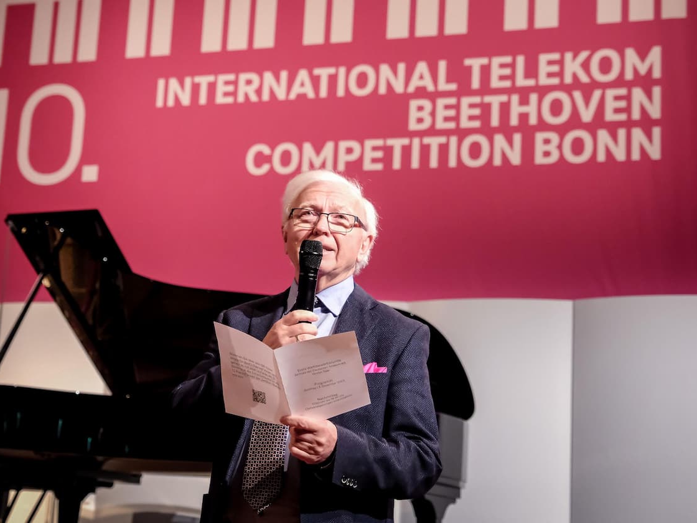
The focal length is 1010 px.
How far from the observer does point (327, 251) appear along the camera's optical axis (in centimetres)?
209

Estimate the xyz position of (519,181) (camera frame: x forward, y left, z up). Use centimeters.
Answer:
(515, -87, 40)

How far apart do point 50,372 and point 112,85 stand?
1662mm

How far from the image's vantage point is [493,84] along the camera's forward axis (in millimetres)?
5252

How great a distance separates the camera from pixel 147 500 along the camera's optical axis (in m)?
5.31

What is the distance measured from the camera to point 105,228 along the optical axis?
12.1 ft

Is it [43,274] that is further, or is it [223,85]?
[223,85]

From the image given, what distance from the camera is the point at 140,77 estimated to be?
575cm

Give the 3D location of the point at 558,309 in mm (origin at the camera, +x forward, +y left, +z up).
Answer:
(4912, -1012, -230)

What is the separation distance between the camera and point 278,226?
17.8ft

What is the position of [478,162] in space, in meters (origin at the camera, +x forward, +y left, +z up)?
(5.21, -0.66, 0.51)

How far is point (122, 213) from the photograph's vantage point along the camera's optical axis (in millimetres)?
5616

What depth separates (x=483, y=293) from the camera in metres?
5.12

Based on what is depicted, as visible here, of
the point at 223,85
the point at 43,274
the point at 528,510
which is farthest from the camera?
the point at 223,85

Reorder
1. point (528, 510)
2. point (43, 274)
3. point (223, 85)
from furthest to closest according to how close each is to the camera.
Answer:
point (223, 85), point (528, 510), point (43, 274)

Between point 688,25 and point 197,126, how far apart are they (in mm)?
2607

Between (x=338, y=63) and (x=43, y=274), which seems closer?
(x=43, y=274)

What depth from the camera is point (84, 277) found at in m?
3.86

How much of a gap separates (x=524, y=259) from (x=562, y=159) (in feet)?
1.77

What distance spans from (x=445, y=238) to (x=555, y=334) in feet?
2.45

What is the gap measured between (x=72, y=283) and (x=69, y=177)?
6.46 ft

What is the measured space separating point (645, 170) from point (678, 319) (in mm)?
773
